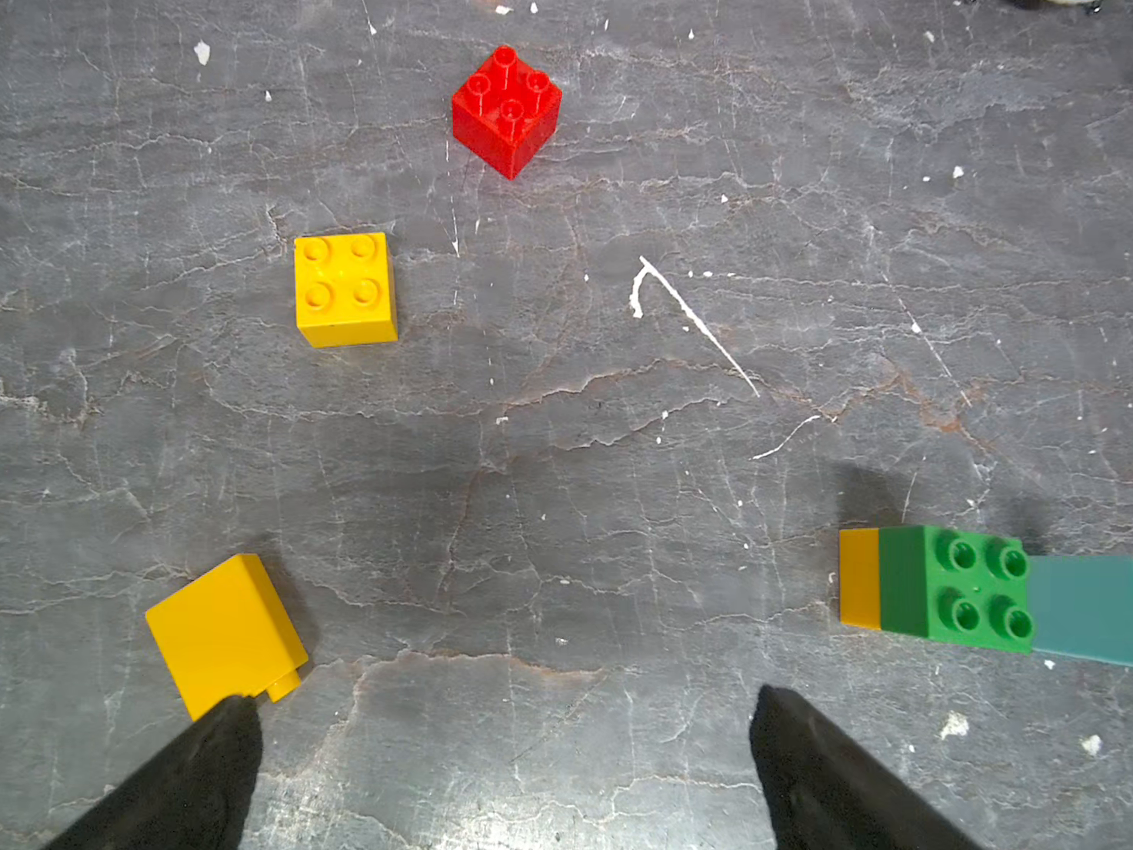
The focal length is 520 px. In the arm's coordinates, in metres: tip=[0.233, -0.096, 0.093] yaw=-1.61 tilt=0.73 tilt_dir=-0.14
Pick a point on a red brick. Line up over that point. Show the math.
Red brick: at (506, 109)
Spot straight below the gripper: (485, 662)
Gap right in the image ≈ 0.005 m
Gap up in the image ≈ 0.186 m
Image right, in the arm's axes = (cos(yaw), sin(yaw)) = (cos(-1.61), sin(-1.61)) = (-0.039, -0.999)
Image up, in the arm's axes = (-sin(yaw), cos(yaw)) = (0.999, -0.039)
Move = gap right × image right + gap up × image up = 0.005 × (-0.039, -0.999) + 0.186 × (0.999, -0.039) = (0.186, -0.012) m
Goal = tip + move = (0.233, -0.096) + (0.186, -0.012) = (0.419, -0.108) m
Distance to move = √(0.186² + (-0.012)²) = 0.186 m
Lined up before the move (within 0.02 m)? 0.186 ≥ 0.02, so no
